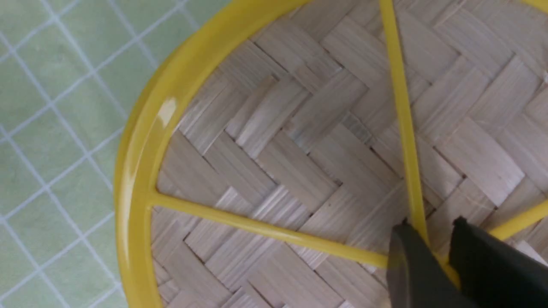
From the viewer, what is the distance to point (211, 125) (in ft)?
0.531

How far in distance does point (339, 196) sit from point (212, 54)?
0.257ft

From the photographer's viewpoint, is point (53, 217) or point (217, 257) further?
point (53, 217)

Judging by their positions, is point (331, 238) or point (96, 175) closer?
point (331, 238)

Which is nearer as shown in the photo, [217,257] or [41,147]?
[217,257]

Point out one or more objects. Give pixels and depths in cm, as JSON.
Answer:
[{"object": "lid", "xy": [300, 140], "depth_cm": 15.4}]

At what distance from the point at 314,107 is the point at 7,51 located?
0.280 metres

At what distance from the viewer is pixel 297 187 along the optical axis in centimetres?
15.4

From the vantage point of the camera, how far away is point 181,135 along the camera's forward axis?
6.49 inches

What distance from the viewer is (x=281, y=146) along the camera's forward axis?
15.5 cm

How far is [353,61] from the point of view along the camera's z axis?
0.500 feet

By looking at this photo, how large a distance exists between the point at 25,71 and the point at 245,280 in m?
0.263

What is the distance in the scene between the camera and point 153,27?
306 millimetres

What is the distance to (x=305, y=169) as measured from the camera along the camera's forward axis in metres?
0.154

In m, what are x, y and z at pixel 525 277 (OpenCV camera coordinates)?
(0.052, 0.025, 0.083)

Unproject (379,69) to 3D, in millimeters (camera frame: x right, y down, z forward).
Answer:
(38, -36, 152)

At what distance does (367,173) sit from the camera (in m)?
0.152

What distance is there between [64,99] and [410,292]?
306mm
